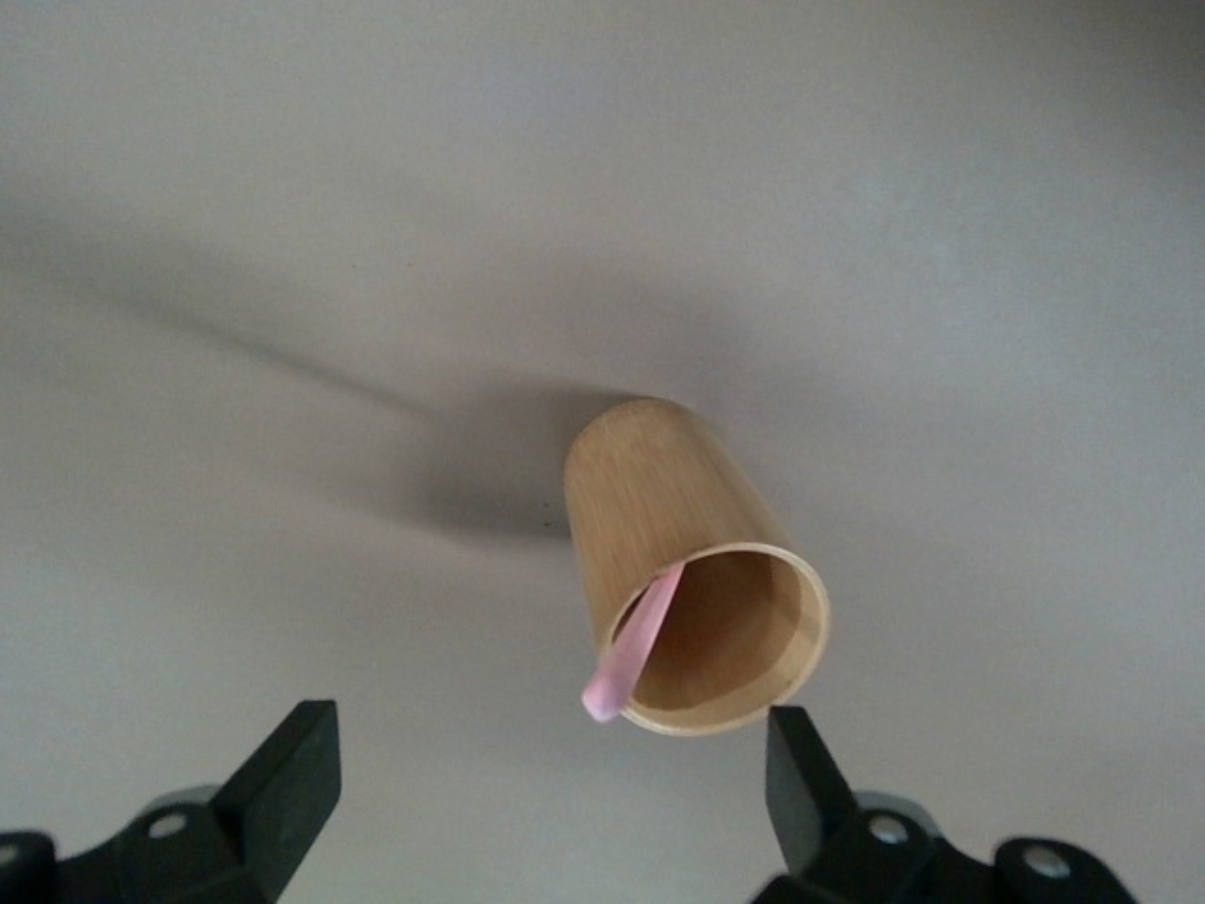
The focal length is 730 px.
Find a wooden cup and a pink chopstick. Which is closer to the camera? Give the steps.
Wooden cup: at (658, 511), depth ~ 25.8 cm
Pink chopstick: at (639, 652), depth ~ 23.1 cm
Depths: 23.1 < 25.8
Answer: pink chopstick
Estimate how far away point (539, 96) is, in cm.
27.8
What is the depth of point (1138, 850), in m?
0.572
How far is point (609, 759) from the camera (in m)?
0.436
